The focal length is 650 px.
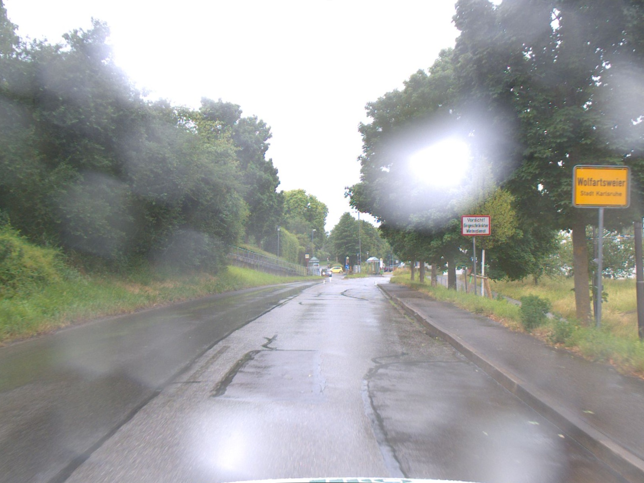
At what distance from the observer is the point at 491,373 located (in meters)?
8.03

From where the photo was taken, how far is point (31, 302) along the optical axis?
1182 centimetres

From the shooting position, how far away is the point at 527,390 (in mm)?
6693

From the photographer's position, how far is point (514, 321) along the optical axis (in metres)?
12.4

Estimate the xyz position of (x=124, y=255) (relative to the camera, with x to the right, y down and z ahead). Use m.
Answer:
(-5.95, 0.42, 19.70)

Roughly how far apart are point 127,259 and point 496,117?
11.8m

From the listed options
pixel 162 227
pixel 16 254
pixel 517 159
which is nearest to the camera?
pixel 16 254

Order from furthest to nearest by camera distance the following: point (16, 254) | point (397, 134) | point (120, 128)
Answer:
point (397, 134), point (120, 128), point (16, 254)

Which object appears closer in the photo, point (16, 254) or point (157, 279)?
point (16, 254)

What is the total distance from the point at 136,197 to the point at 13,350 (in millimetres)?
9226

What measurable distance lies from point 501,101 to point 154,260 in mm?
15430

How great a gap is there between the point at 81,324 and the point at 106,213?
4.62 m

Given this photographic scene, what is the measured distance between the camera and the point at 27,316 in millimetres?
11084

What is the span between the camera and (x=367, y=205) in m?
33.3

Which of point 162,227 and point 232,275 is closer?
point 162,227

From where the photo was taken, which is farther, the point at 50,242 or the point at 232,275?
the point at 232,275

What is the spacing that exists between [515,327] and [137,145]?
11.4m

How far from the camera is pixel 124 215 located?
749 inches

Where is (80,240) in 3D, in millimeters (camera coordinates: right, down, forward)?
(-6715, -12, 18145)

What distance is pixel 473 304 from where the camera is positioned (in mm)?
16955

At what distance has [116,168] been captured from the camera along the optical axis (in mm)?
17971

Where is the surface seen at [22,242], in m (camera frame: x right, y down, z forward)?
(-6.57, 0.01, 14.31)

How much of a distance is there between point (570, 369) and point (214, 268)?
82.4ft
